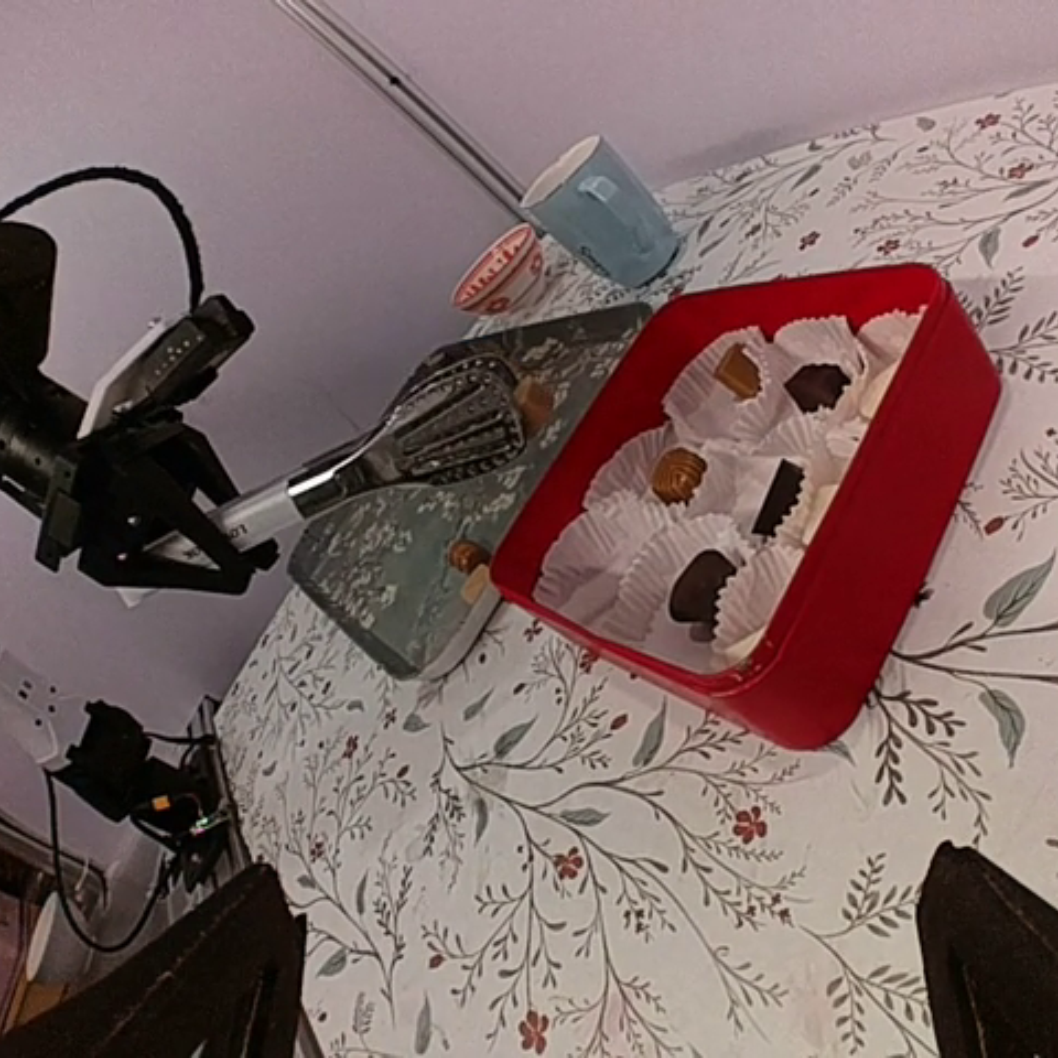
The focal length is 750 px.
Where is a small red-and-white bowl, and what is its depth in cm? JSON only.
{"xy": [505, 281], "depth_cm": 70.1}
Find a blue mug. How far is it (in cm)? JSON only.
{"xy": [589, 199], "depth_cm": 50.1}
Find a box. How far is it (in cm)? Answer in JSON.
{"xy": [801, 688], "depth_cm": 22.6}
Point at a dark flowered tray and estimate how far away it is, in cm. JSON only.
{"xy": [369, 560], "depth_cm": 62.9}
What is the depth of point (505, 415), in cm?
31.1
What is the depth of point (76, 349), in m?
0.66
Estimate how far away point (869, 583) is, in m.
0.24
